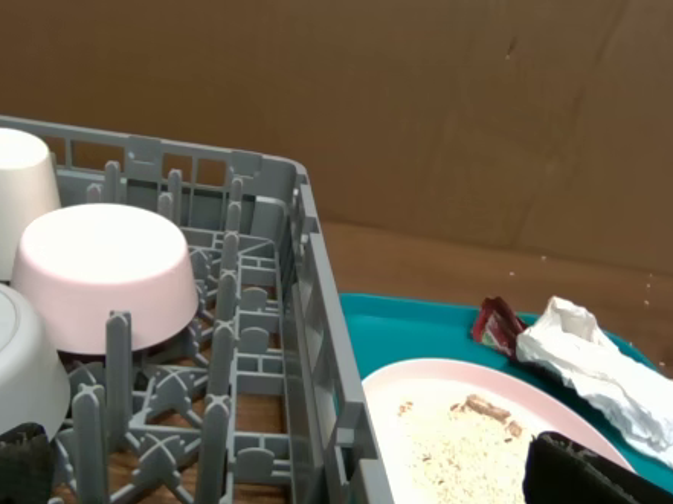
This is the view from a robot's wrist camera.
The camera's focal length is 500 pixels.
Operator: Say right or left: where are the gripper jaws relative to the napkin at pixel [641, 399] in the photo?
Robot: Left
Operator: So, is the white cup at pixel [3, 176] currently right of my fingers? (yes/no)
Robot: No
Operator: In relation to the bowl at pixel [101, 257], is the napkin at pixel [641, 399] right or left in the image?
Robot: Right
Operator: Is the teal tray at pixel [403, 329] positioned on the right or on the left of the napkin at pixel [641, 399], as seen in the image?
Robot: Left
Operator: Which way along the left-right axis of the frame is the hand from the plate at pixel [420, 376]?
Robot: Left
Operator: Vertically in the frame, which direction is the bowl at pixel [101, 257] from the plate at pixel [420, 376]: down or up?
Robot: Up
